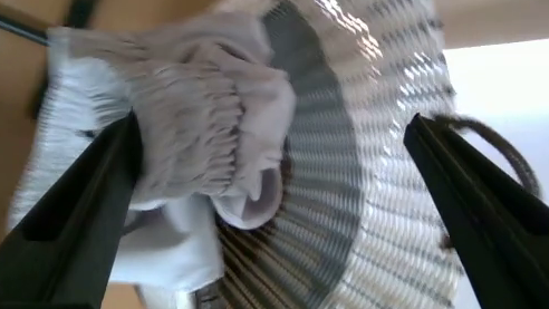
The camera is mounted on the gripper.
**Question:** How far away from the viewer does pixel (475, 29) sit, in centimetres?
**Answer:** 67.7

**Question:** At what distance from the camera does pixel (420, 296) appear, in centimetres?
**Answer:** 42.0

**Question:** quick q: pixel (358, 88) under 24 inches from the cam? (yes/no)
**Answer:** Yes.

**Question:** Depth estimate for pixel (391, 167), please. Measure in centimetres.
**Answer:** 44.4

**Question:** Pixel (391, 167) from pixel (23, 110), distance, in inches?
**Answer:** 20.3

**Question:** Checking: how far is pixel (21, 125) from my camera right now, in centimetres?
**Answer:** 50.8

